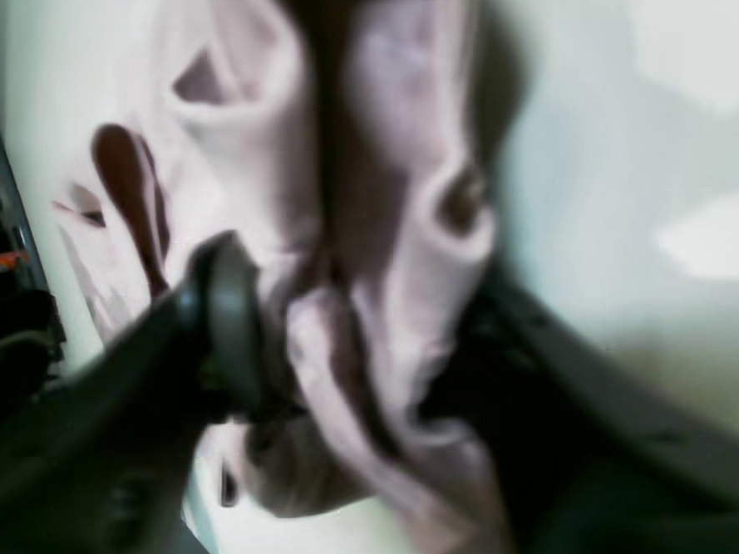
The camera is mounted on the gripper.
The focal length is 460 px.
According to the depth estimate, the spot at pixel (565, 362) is 3 inches from the camera.
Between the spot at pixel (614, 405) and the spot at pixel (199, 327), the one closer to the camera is the spot at pixel (614, 405).
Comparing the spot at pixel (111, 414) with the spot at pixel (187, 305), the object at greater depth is the spot at pixel (187, 305).
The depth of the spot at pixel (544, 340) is 3 inches.
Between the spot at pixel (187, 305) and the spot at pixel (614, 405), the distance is 3 inches.
